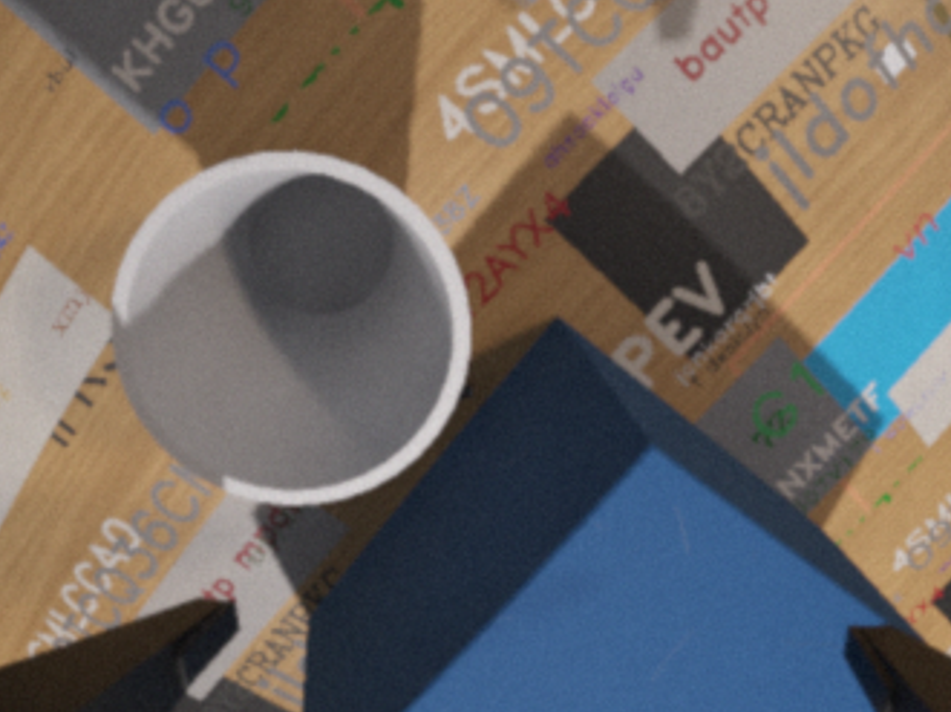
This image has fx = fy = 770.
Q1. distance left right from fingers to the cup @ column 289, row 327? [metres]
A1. The sideways correction needed to align the end effector with the cup @ column 289, row 327 is 0.076 metres to the left.

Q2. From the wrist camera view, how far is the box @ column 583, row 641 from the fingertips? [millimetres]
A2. The separation between the fingertips and the box @ column 583, row 641 measures 52 millimetres.

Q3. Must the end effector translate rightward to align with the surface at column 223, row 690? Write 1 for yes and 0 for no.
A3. 0

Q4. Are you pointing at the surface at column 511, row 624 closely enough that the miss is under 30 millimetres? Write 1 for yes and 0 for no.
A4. 1

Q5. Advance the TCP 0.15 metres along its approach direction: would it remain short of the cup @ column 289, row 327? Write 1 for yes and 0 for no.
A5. 0

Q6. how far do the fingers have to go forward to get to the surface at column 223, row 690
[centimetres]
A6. Ignoring sideways offset, the surface at column 223, row 690 is ahead of the fingertips along the gripper's pointing direction by 12.0 centimetres.

